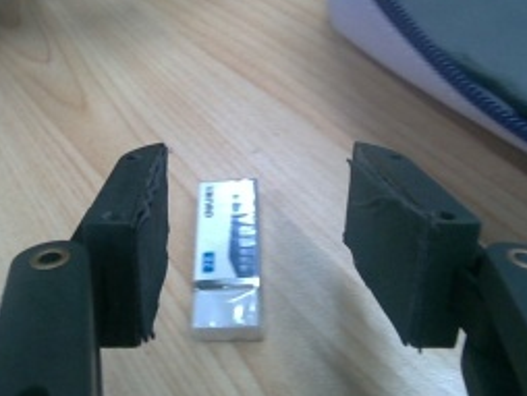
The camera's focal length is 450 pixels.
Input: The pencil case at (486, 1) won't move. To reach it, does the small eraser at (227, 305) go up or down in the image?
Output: up
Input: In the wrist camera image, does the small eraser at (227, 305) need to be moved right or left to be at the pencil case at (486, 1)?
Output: right
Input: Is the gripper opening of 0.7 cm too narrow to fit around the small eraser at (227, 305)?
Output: yep
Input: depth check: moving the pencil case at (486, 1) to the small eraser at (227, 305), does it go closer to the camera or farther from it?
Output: closer
